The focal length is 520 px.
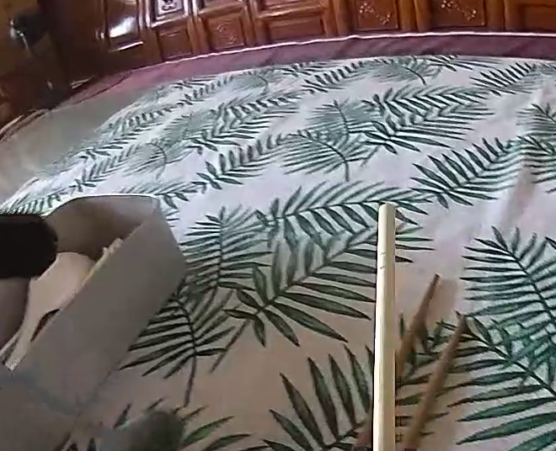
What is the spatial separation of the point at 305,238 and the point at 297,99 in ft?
0.958

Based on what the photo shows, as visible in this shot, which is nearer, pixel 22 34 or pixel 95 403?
pixel 95 403

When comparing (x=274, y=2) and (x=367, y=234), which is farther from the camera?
(x=274, y=2)

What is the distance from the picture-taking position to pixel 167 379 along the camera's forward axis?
0.268m

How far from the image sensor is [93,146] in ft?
2.252

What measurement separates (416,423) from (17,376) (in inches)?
7.58

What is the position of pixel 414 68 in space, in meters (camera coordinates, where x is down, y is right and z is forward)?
(-0.190, 0.151, 0.580)

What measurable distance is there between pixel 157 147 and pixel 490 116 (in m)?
0.357

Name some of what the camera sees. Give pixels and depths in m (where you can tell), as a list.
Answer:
- pale chopstick [384,310]
- grey utensil tray [109,326]: 0.284 m
- metal spoon [138,440]: 0.232 m

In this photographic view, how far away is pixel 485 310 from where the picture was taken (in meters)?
0.241

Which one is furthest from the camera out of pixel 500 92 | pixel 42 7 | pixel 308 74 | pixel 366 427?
pixel 42 7

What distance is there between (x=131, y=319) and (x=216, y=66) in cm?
116.1

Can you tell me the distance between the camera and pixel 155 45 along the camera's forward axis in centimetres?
171.5

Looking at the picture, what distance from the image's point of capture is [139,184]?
50.8 cm

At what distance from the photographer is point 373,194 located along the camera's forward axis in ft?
1.185

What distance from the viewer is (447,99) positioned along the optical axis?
48.2 centimetres

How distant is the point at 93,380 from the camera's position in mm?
273

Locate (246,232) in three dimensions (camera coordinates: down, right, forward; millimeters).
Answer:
(5, -22, 359)
